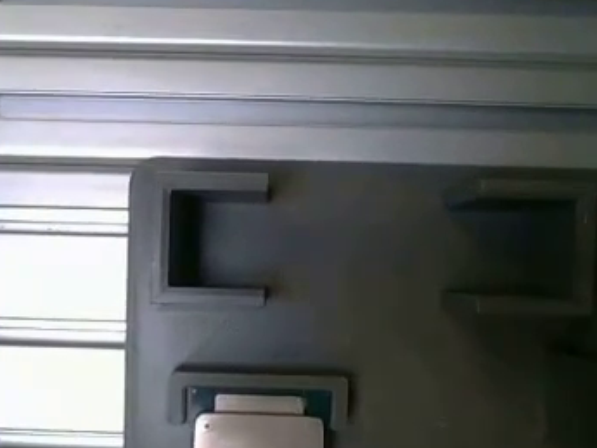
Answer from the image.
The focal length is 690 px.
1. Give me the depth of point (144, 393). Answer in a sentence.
The depth is 226 mm.
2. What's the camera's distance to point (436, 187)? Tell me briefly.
Roughly 237 mm.
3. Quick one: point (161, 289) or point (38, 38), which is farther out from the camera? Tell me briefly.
Point (38, 38), I'd say.
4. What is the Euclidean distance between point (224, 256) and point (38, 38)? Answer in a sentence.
The distance is about 100 mm.
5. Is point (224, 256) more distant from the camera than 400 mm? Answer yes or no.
no
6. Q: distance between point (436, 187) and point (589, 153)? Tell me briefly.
Approximately 55 mm.
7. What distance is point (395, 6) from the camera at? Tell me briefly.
246 mm, roughly.
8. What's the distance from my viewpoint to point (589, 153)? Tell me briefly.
Around 244 mm.
